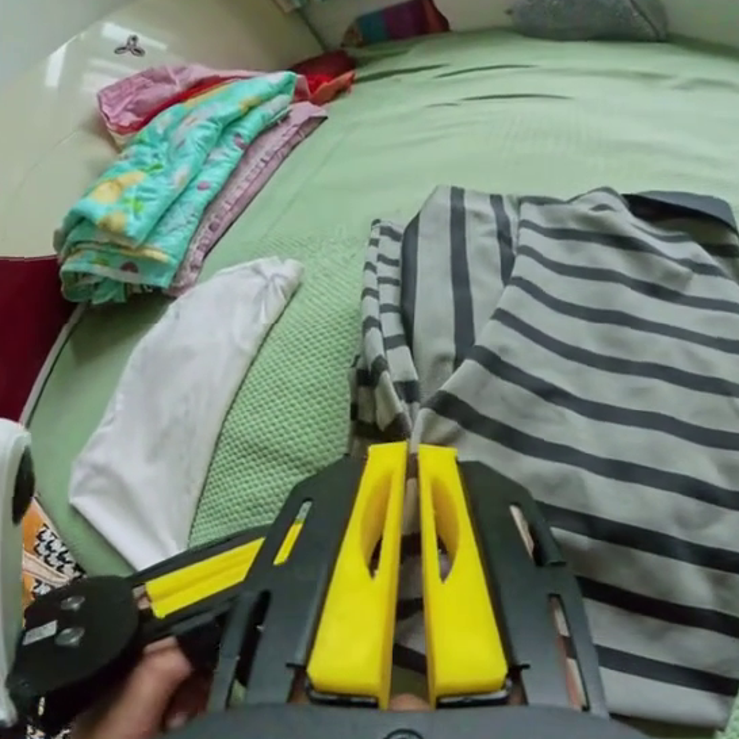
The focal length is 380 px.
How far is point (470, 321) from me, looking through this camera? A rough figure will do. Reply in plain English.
229 millimeters from the camera.
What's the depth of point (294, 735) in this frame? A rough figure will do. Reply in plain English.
That's 37 millimeters.
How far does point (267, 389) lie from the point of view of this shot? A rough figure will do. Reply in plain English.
About 346 millimeters from the camera.
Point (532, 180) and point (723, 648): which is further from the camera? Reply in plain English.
That's point (532, 180).
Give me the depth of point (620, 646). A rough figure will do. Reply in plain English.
The camera is 132 millimeters from point (620, 646).
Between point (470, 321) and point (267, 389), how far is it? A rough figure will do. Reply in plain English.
It comes to 199 millimeters.
